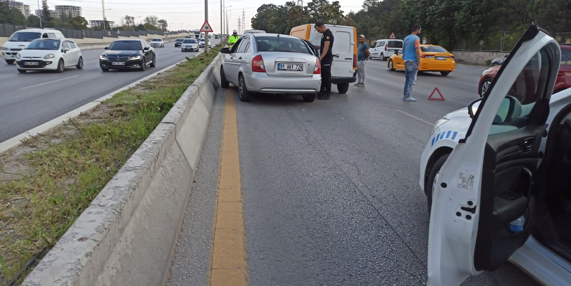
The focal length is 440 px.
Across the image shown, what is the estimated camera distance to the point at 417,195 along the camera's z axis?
4.50 meters

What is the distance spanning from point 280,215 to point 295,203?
0.31m

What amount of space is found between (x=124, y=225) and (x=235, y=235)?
3.81 feet

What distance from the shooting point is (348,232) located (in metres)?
3.62

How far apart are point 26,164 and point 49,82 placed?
11909 mm

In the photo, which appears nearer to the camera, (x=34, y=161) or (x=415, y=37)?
(x=34, y=161)

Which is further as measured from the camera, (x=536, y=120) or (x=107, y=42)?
(x=107, y=42)

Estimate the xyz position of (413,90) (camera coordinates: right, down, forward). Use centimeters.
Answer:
(410, -167, 1420)

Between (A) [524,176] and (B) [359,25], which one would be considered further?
(B) [359,25]

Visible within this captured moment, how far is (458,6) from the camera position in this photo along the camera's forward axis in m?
39.6

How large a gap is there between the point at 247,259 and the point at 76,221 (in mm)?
1230

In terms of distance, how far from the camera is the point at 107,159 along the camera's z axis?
4.38 metres

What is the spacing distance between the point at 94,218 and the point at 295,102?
28.9ft

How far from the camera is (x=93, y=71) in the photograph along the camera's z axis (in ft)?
65.0

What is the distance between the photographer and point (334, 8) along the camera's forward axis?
7794 cm

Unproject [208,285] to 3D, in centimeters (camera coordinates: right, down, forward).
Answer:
(-49, 89, 279)

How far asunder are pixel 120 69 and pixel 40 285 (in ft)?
68.5

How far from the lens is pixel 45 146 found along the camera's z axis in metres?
5.11

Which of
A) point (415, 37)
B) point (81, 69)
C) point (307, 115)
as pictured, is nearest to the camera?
point (307, 115)

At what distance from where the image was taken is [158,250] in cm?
282

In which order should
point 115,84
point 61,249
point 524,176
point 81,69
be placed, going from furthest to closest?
point 81,69, point 115,84, point 524,176, point 61,249

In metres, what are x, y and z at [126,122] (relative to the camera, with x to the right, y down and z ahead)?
(-2.23, -0.29, 6.22)

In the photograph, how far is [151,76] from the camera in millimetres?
14477
